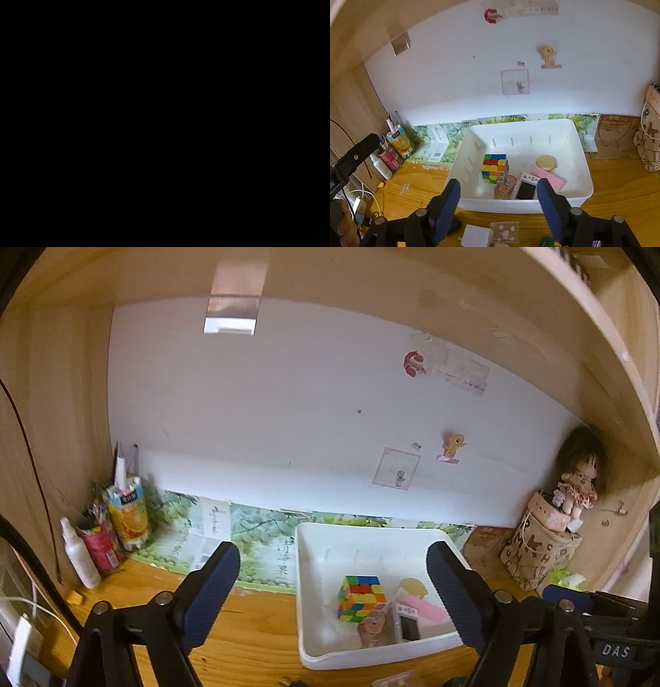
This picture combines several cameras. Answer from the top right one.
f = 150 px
Q1. What distance separates the juice carton at x=401, y=144 from the camera?
1: 26 centimetres 2: 105 centimetres 3: 211 centimetres 4: 52 centimetres
A1. 4

Q2. How wide does the hand have to open to take the round gold tin at x=547, y=162?
1: 6 centimetres 2: 3 centimetres
A2. 1

Q3. Guess how far the green bottle at x=547, y=246 is from the lens.
1: 168 centimetres 2: 44 centimetres 3: 86 centimetres 4: 23 centimetres
A3. 4

Q4. What depth would a depth sensor at the camera report for the white charger at x=476, y=237?
1: 100 centimetres 2: 27 centimetres 3: 52 centimetres
A4. 2

